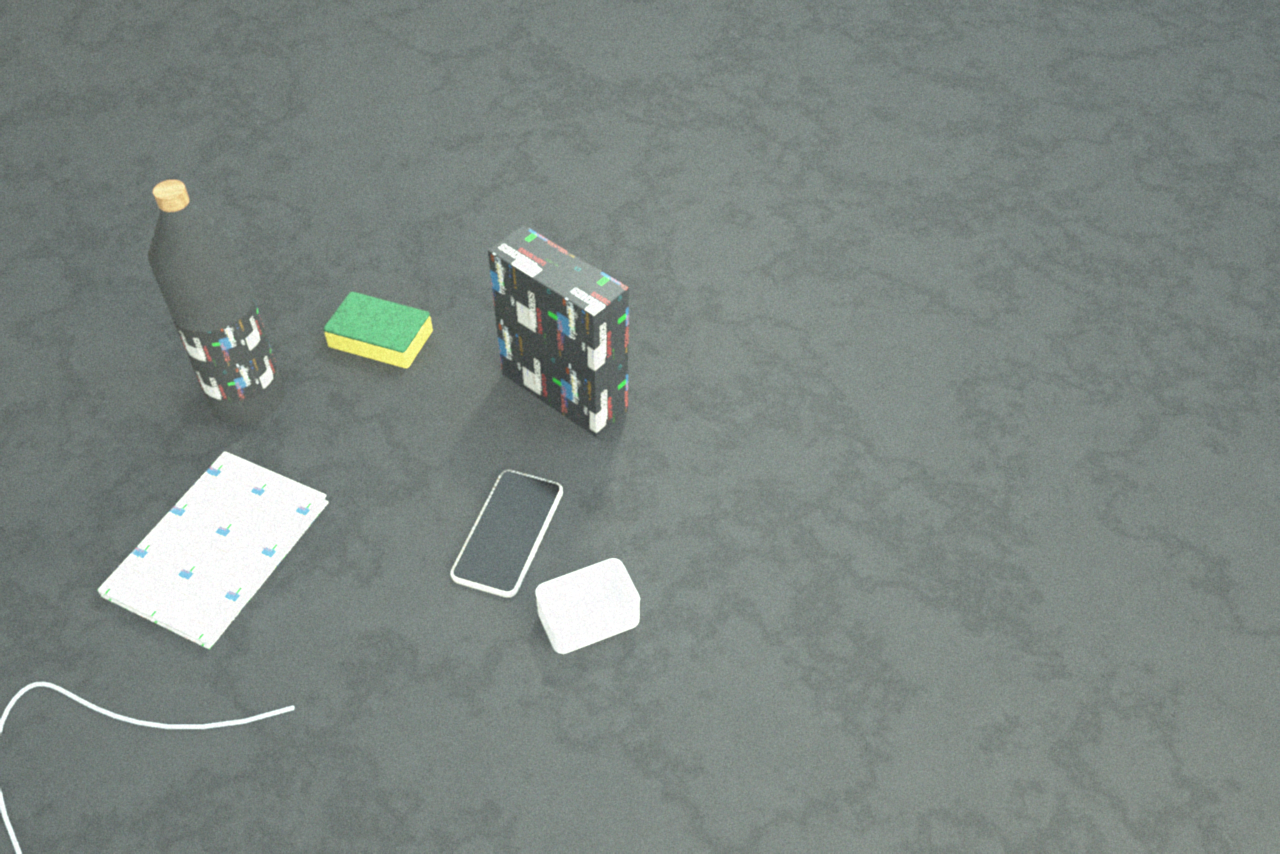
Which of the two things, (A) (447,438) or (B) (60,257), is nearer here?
(A) (447,438)

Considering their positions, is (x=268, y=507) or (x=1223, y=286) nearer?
(x=268, y=507)

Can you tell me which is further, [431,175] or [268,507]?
[431,175]

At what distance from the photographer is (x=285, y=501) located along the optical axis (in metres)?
1.263

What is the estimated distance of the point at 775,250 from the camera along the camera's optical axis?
1.559 metres

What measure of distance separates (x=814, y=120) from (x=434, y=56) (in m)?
0.618

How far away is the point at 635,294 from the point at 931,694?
640mm

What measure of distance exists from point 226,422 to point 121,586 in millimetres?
239

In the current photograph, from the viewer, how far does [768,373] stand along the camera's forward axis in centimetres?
141.4

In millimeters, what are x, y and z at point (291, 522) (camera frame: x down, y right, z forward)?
(104, -378, 1245)

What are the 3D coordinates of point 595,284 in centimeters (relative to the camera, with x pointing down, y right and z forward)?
(-15.1, -4.7, 121.9)

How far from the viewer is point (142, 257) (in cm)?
153.4

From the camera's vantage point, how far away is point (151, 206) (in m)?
1.601

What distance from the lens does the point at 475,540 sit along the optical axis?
1240 mm

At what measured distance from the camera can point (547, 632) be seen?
1.172m

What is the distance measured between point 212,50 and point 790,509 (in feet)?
4.081

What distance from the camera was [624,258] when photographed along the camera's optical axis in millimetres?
1545
